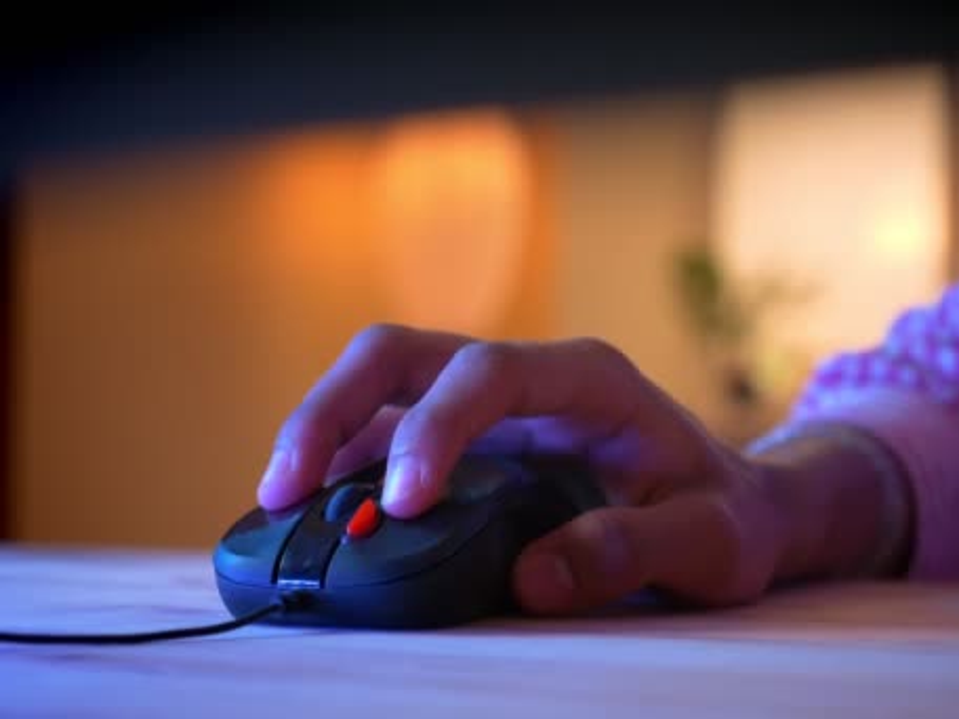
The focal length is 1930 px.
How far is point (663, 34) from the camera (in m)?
0.34
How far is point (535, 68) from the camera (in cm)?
35.3
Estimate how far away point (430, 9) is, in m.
0.36
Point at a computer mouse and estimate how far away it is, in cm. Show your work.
Pixel: (398, 551)
Endpoints: (217, 585), (604, 501)
Size in pixels = sqrt((604 - 217)^2 + (585 - 501)^2) = 396 px
Physical size: about 9.5 cm
Distance from the camera = focal length * physical size / size in pixels = 1930 * 9.5 / 396 = 46.3 cm
